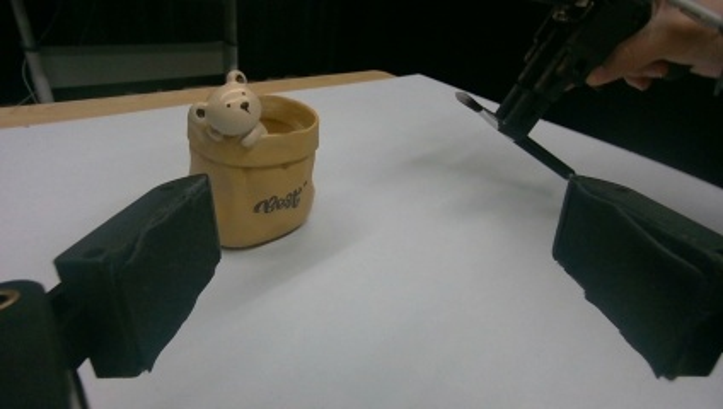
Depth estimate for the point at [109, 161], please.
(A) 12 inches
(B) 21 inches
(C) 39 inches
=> A
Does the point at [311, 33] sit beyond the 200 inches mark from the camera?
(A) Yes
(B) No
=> B
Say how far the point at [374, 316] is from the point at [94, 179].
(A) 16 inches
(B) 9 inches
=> B
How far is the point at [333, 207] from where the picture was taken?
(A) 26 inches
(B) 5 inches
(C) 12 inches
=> C
